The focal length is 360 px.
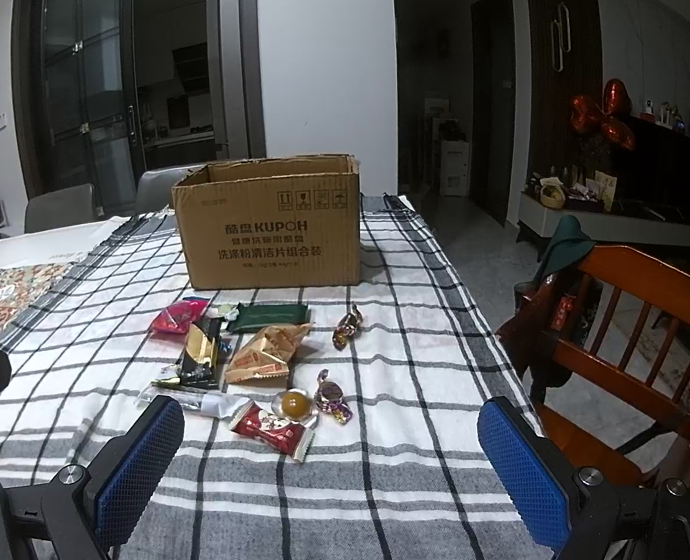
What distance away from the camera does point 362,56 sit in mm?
1344

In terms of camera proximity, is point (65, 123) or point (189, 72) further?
point (189, 72)

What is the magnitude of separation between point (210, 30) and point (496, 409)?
2.041m

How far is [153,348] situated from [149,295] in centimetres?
13.5

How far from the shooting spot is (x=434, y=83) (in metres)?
3.358

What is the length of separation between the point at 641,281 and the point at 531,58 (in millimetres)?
2339

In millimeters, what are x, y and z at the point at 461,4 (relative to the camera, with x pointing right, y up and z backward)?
(1217, 2833, -2768)

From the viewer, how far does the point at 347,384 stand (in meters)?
0.315

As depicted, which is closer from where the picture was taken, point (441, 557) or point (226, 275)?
point (441, 557)

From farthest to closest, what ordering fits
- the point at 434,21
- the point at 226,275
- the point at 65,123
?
the point at 434,21 → the point at 65,123 → the point at 226,275

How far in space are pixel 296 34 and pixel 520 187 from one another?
6.349 feet

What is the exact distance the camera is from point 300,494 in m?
0.214

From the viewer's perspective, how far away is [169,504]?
197 millimetres

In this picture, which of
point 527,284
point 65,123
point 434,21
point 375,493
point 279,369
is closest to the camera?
point 375,493

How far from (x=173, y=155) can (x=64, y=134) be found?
186.4 centimetres

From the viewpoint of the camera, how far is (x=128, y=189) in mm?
1678

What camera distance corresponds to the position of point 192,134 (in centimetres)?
330.7

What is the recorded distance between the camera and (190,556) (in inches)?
6.44

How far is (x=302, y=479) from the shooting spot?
224 mm

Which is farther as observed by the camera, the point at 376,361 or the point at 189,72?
the point at 189,72

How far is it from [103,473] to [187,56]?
4031 millimetres

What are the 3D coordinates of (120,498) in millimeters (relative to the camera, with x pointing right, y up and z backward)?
(-50, -49, -58)

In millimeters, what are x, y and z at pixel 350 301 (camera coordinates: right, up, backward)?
(7, -26, -441)
